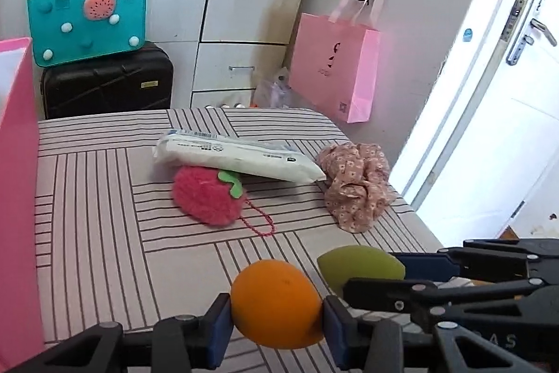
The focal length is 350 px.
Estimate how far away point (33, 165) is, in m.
0.24
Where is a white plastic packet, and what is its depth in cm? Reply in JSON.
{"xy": [235, 159], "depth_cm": 25.8}
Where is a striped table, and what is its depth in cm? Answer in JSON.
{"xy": [94, 213], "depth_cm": 24.7}
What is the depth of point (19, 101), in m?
0.19
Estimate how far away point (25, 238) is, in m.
0.18
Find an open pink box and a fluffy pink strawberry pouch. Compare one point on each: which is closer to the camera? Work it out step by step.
Open pink box: at (7, 232), depth ≈ 13.9 cm
Fluffy pink strawberry pouch: at (207, 197), depth ≈ 25.0 cm
Compare the depths: 13.9 < 25.0
Answer: open pink box
